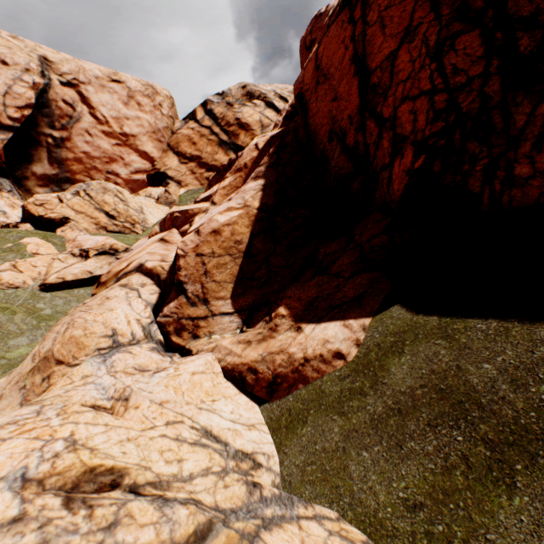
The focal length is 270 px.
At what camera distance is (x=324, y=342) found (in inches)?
341

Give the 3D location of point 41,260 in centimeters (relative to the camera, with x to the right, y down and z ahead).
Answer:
(-1474, -73, 1738)

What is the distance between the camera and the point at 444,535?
4.77 meters

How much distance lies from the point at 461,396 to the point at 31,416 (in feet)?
29.9

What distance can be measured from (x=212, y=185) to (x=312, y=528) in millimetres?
22060

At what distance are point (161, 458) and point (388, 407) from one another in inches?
207

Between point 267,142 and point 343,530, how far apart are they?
20.0m

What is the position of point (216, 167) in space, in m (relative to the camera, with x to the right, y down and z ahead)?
(-7.36, -13.87, 35.94)

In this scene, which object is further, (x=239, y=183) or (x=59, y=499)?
(x=239, y=183)

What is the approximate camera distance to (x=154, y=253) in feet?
52.7

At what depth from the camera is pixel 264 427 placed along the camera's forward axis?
810 cm

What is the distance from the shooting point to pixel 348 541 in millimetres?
5078

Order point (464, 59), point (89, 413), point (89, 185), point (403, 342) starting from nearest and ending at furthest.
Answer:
1. point (89, 413)
2. point (403, 342)
3. point (464, 59)
4. point (89, 185)

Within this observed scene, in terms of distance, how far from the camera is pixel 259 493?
5668 millimetres

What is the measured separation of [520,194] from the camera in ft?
27.2

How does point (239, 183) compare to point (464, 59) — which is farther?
point (239, 183)

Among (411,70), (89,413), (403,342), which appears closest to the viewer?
(89,413)

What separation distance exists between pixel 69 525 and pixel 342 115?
15998 mm

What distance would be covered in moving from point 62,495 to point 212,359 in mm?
6187

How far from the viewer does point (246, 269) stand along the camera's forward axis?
12969mm

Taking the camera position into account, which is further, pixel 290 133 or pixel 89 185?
pixel 89 185

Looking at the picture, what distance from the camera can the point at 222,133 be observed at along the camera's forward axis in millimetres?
36750

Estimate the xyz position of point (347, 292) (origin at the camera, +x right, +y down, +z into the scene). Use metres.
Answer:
(2.65, 0.73, 9.59)
